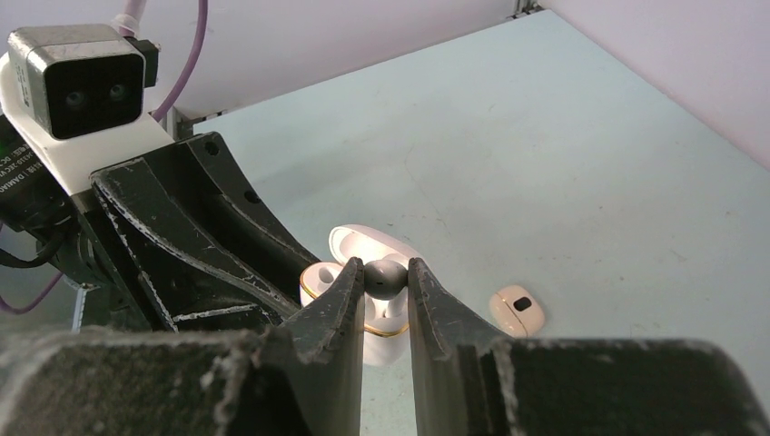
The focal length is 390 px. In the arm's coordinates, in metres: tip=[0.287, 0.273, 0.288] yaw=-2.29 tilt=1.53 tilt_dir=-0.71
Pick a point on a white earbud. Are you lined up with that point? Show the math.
White earbud: at (386, 277)
Spot straight below the gripper: (386, 265)
Error right in the image ≈ 0.000 m
Error up in the image ≈ -0.006 m
Image right, in the arm's axes = (cos(yaw), sin(yaw)) = (cos(-2.29), sin(-2.29)) = (-0.659, -0.752)
Image up, in the arm's axes = (-sin(yaw), cos(yaw)) = (0.752, -0.659)
Move = error right × image right + error up × image up = 0.000 × (-0.659, -0.752) + (-0.006) × (0.752, -0.659) = (-0.005, 0.004) m
New position = tip + move = (0.287, 0.273) + (-0.005, 0.004) = (0.282, 0.277) m
Length of the move = √((-0.005)² + 0.004²) = 0.006 m
Lined up (within 0.02 m)? 0.006 < 0.02, so yes
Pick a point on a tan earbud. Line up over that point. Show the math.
Tan earbud: at (518, 310)
Spot straight below the gripper: (386, 265)
Error right in the image ≈ 0.102 m
Error up in the image ≈ 0.089 m, after correcting for the viewing angle (in raw pixels, the point is below the landing spot)
Image right, in the arm's axes = (cos(yaw), sin(yaw)) = (cos(-2.29), sin(-2.29)) = (-0.659, -0.752)
Image up, in the arm's axes = (-sin(yaw), cos(yaw)) = (0.752, -0.659)
Move = error right × image right + error up × image up = 0.102 × (-0.659, -0.752) + 0.089 × (0.752, -0.659) = (0.000, -0.135) m
New position = tip + move = (0.287, 0.273) + (0.000, -0.135) = (0.287, 0.138) m
Length of the move = √(0.000² + (-0.135)²) = 0.135 m
Lined up before the move (within 0.02 m)? 0.135 ≥ 0.02, so no
